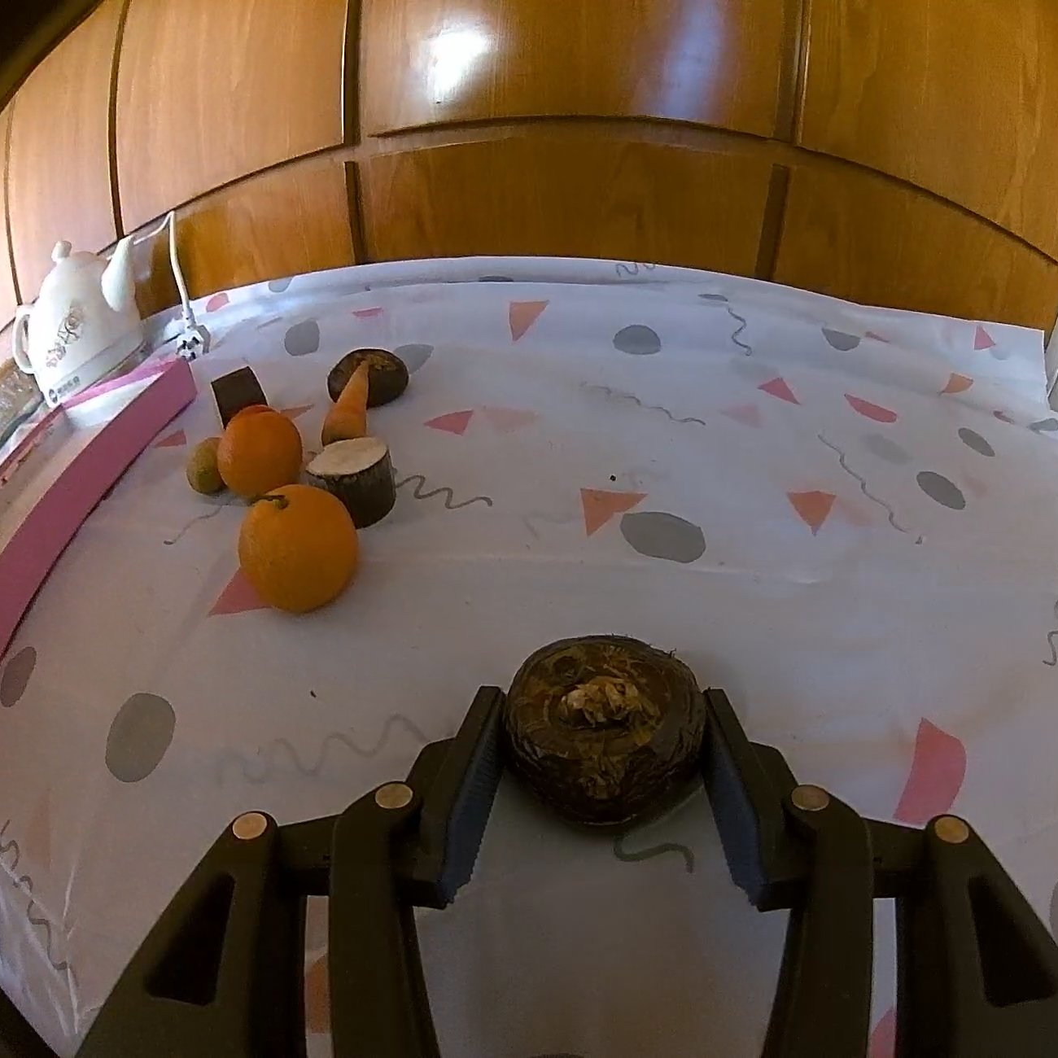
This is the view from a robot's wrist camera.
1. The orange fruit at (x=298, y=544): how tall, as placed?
It stands 0.032 metres high.
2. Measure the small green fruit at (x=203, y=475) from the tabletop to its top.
It's 0.022 metres tall.
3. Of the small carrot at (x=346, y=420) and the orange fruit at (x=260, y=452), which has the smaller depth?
The orange fruit is closer.
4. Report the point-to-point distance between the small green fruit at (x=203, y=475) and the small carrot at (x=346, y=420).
Just about 0.073 metres.
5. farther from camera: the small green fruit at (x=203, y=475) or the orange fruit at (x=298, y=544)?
The small green fruit, I'd say.
